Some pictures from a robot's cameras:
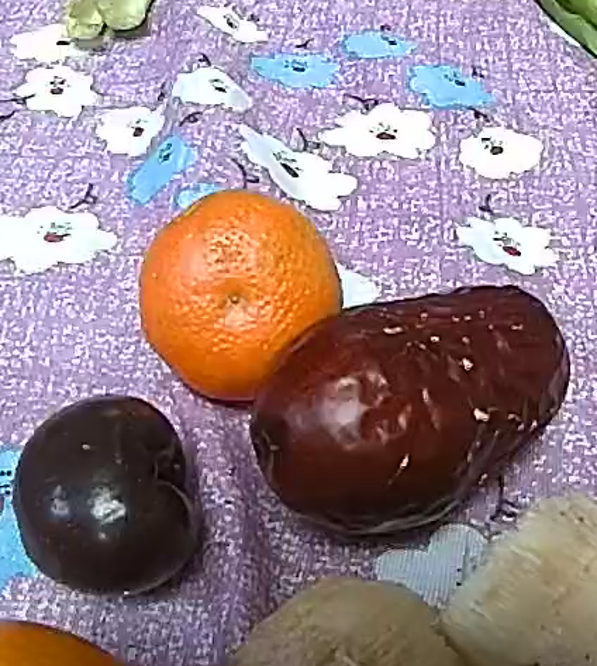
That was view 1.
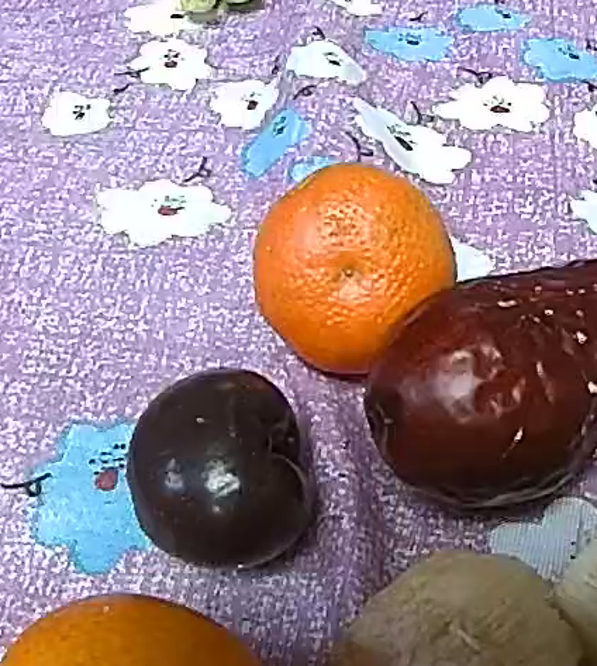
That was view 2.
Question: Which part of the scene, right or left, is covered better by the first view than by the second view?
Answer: Right.

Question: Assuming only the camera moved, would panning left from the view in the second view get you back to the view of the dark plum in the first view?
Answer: No.

